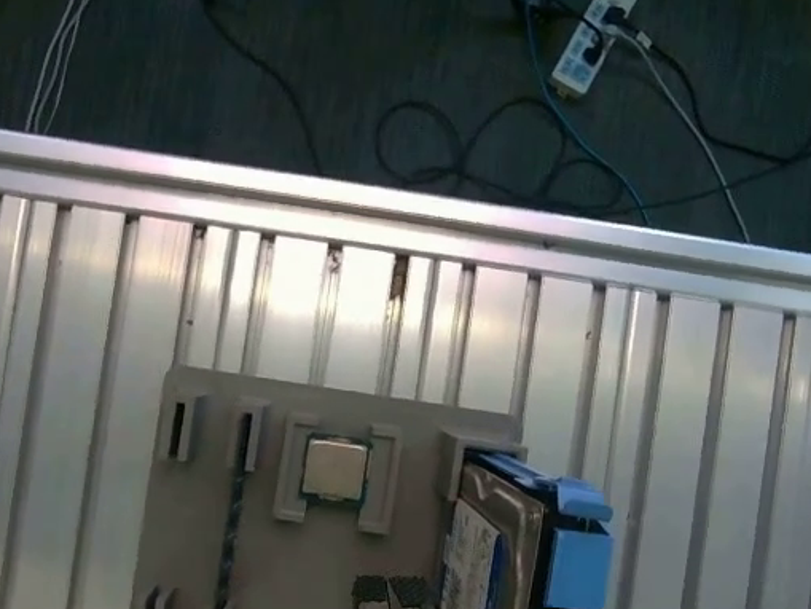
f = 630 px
Question: If a scanner swept across the photo starting from its right edge, which would it reach first, the disk at (491, 565) or the small square chip at (335, 469)?
Answer: the disk

Question: Would the left-right distance between the small square chip at (335, 469) and the disk at (491, 565) start shrinking if the small square chip at (335, 469) rolled toward the right of the picture?
Answer: yes

Question: Which is nearer to bumping into the top border of the picture: the small square chip at (335, 469) or the disk at (491, 565)?
Answer: the small square chip

